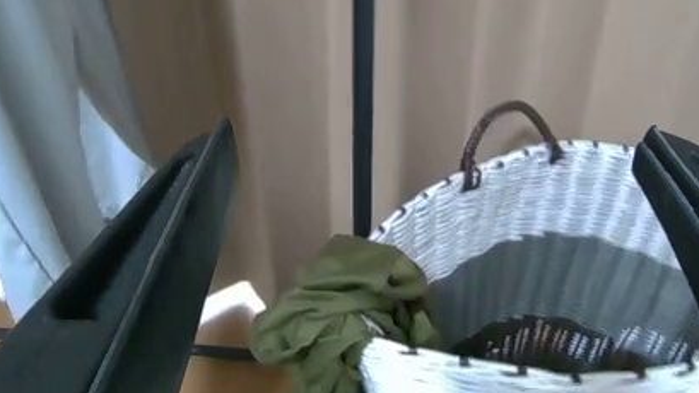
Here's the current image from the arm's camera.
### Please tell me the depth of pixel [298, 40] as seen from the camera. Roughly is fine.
About 29 inches.

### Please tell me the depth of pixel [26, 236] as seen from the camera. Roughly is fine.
About 20 inches.

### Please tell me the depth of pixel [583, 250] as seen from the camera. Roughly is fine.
About 28 inches.

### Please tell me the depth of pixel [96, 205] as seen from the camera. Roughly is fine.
About 23 inches.

